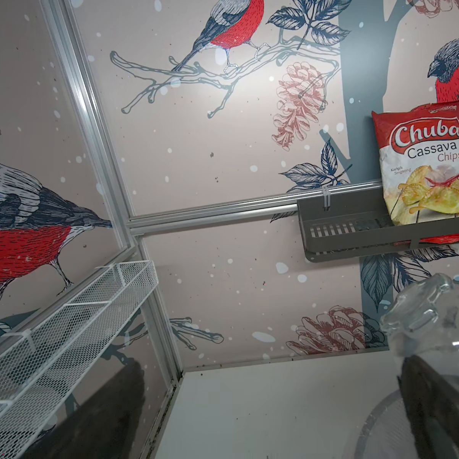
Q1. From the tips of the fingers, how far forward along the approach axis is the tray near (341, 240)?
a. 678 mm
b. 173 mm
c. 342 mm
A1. c.

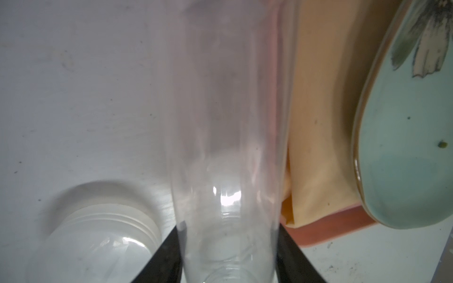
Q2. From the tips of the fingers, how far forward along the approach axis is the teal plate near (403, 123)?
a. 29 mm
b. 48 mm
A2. b.

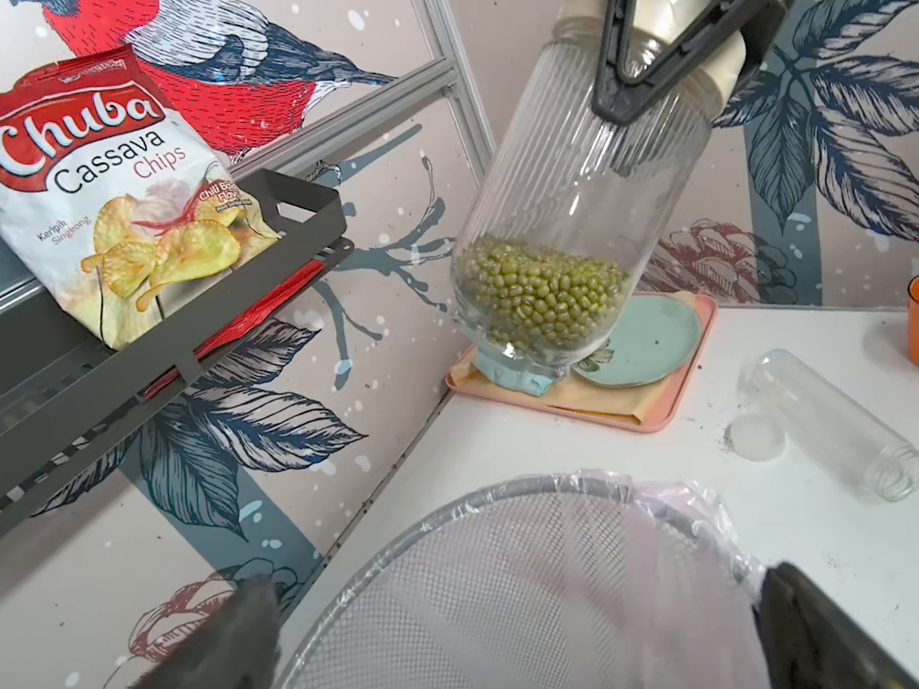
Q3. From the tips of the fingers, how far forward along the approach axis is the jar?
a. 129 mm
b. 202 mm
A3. a.

